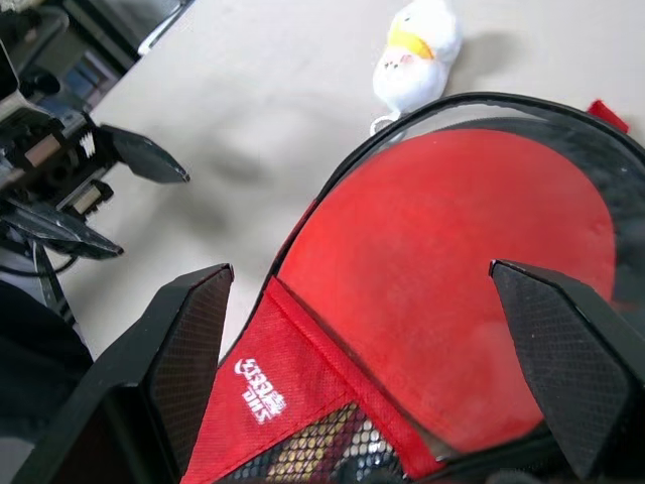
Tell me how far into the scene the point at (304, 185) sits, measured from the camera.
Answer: Close to 294 mm.
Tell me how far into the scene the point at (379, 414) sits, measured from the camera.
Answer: Close to 156 mm.
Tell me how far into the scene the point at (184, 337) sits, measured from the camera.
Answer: Close to 71 mm.
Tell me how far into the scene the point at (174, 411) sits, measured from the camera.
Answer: Close to 66 mm.
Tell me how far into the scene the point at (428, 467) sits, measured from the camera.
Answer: Close to 138 mm.
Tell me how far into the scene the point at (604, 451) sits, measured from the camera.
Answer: Close to 63 mm.
